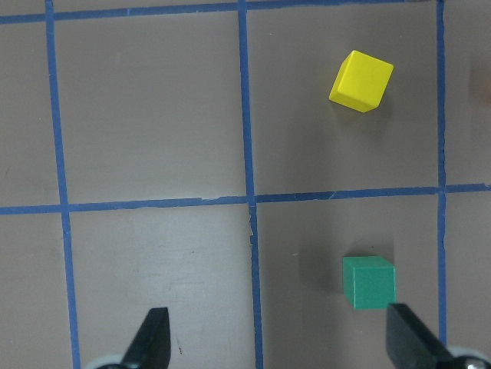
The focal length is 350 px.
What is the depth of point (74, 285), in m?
0.462
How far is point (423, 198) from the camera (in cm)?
45.2
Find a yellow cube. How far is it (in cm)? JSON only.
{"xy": [362, 80], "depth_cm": 39.1}
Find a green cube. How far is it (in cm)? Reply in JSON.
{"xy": [369, 276], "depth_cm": 40.8}
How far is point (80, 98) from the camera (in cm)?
44.6
